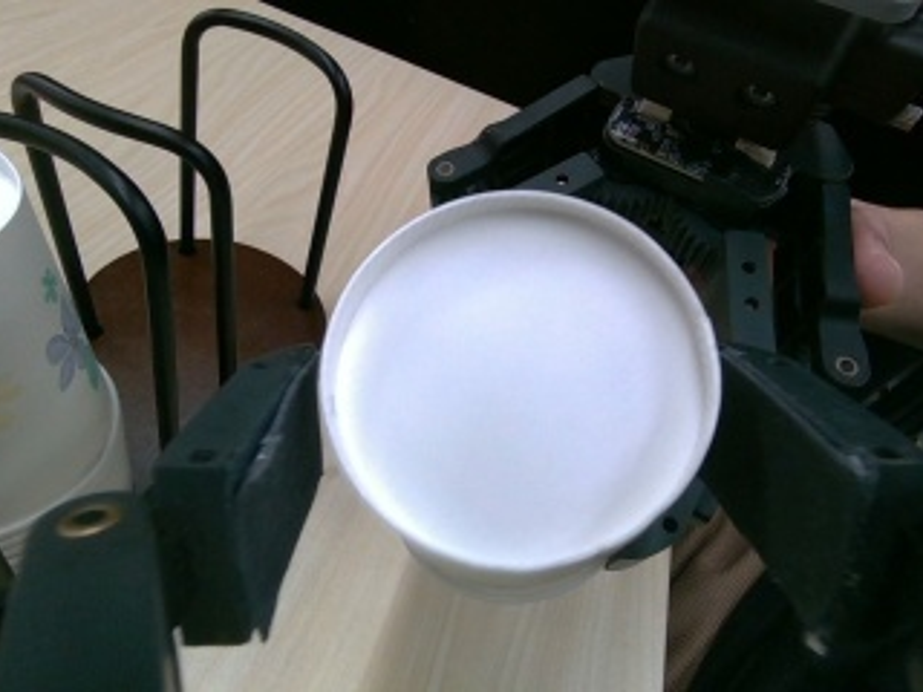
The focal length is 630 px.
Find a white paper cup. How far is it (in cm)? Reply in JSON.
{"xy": [523, 367], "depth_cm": 8.6}
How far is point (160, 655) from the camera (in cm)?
4.8
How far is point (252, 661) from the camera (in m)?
0.203
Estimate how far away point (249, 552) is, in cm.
6.9
